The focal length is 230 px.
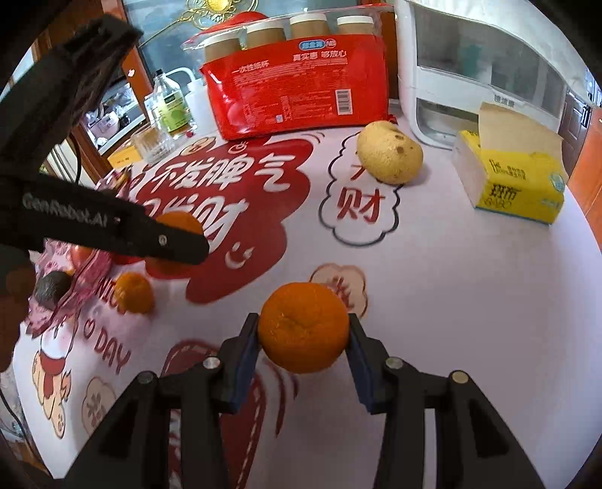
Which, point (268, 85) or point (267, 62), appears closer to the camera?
point (267, 62)

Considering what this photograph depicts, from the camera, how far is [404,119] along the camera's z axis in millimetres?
313

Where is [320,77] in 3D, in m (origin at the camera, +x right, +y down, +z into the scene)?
(0.025, -0.254, 0.247)

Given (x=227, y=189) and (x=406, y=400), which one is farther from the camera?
(x=227, y=189)

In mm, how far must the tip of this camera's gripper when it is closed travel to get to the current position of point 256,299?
57

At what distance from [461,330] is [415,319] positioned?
0.038 metres

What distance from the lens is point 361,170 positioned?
0.243m

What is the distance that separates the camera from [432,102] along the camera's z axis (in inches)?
7.77

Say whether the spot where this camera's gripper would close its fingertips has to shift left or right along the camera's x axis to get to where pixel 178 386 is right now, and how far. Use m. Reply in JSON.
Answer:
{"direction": "left", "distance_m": 0.046}

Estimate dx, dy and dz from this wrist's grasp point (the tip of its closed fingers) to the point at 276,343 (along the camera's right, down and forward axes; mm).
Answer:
(-12, -1, -36)

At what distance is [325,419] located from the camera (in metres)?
0.115

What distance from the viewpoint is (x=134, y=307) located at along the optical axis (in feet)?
0.529

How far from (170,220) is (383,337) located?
0.157 metres

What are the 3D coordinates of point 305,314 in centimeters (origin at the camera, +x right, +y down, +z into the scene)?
(0.1, 2.3, 9.4)

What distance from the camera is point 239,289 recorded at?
0.179 metres

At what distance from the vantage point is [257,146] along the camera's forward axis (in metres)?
0.321

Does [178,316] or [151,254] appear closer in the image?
[151,254]

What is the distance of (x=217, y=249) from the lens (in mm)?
208

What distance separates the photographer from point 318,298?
0.099m

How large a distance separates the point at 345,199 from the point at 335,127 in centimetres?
18.2

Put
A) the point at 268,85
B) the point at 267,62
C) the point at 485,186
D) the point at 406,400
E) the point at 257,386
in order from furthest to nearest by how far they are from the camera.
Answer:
1. the point at 268,85
2. the point at 267,62
3. the point at 485,186
4. the point at 257,386
5. the point at 406,400

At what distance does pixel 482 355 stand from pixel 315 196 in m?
0.207

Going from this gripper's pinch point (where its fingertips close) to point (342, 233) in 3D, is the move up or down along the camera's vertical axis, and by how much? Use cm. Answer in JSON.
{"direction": "up", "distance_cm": 5.8}

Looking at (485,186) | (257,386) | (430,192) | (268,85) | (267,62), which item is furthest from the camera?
(268,85)

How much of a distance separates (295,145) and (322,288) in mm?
265

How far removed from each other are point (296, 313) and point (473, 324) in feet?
0.438

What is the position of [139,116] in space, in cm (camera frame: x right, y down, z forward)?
(-111.9, -98.6, 105.7)
